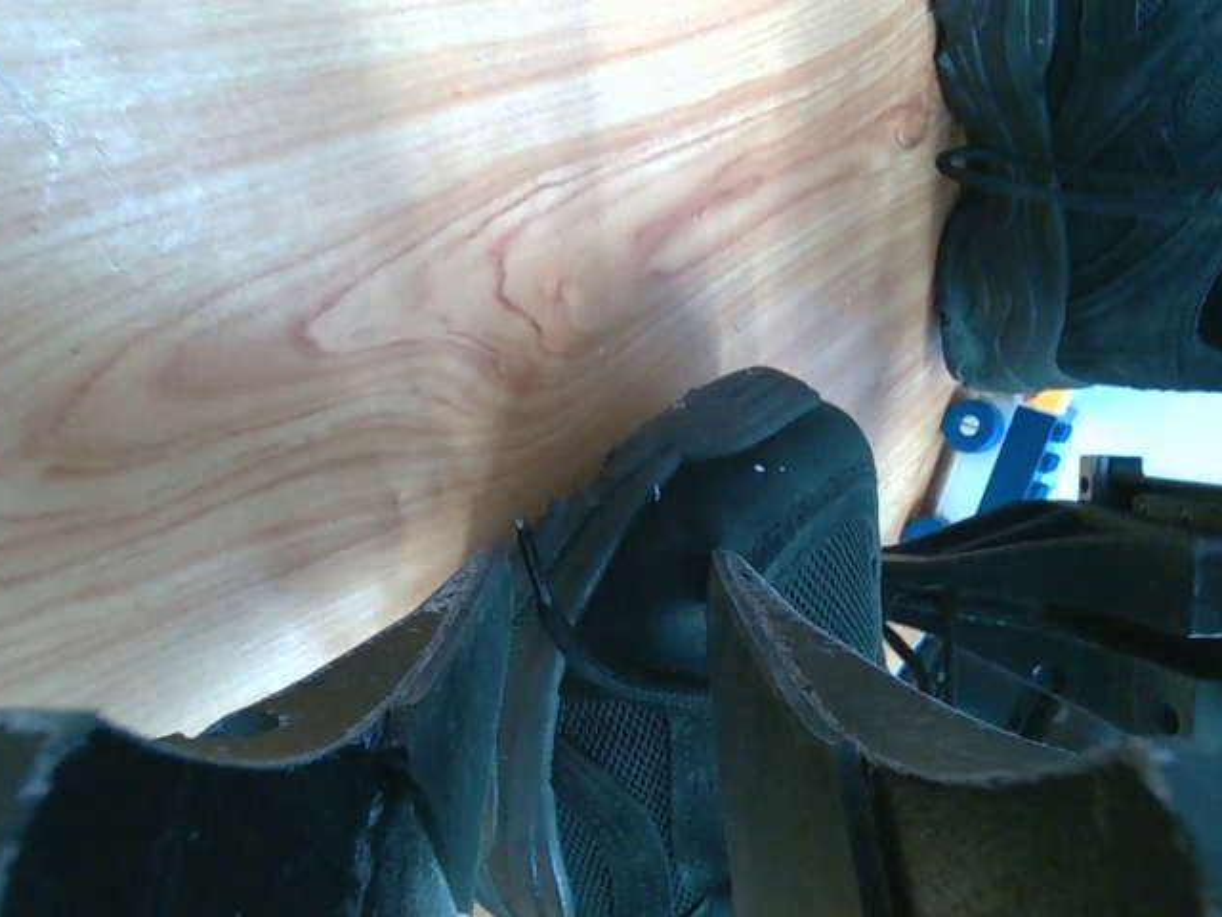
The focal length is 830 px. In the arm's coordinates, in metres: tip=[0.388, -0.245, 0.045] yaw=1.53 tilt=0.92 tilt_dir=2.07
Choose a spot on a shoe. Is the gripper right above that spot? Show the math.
Shoe: pixel (1142, 109)
Spot straight below the gripper: (587, 553)
Offset right in the picture ≈ 0.202 m
Offset up in the picture ≈ 0.070 m
Picture right, in the arm's axes = (cos(yaw), sin(yaw)) = (cos(1.53), sin(1.53)) = (0.041, 0.999)
Picture up, in the arm's axes = (-sin(yaw), cos(yaw)) = (-0.999, 0.041)
Move = offset right * picture right + offset up * picture up = 0.202 * (0.041, 0.999) + 0.070 * (-0.999, 0.041) = (-0.062, 0.205) m
Goal = tip + move = (0.388, -0.245) + (-0.062, 0.205) = (0.326, -0.040) m
Distance to move = sqrt((-0.062)^2 + 0.205^2) = 0.214 m
Lined up (within 0.02 m)? 0.214 >= 0.02, so no
